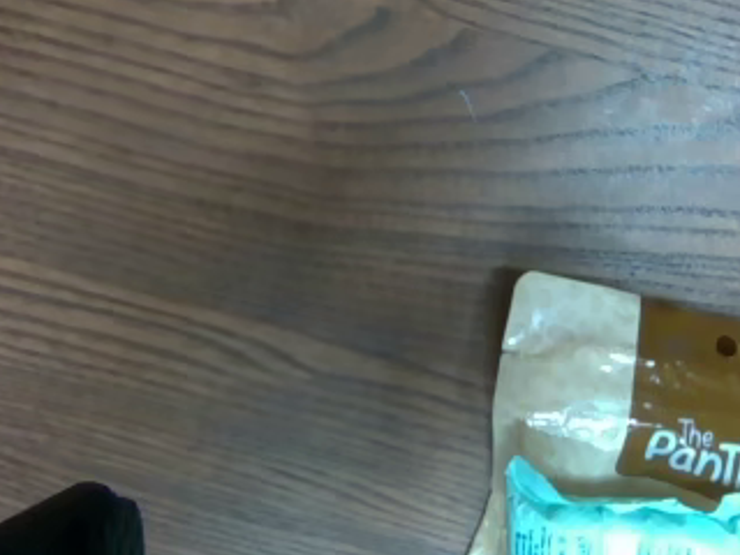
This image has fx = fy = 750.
the spot at pixel (419, 123) camera range ... 27 cm.
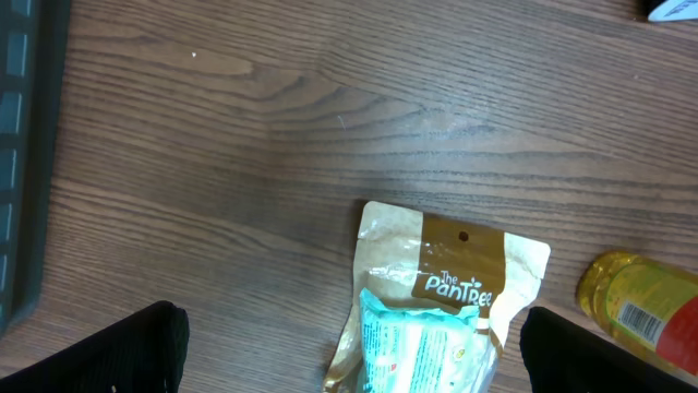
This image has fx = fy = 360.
the spot at pixel (157, 349) camera range ... 9 cm.
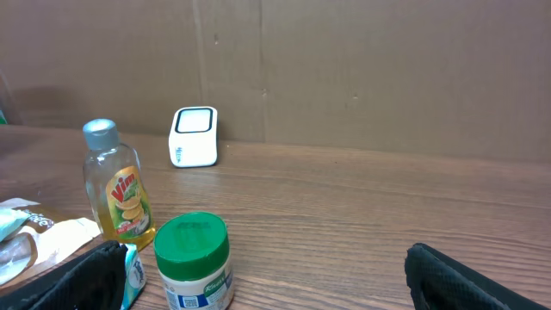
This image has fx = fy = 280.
the spot at pixel (58, 273) camera range ... 7 cm.
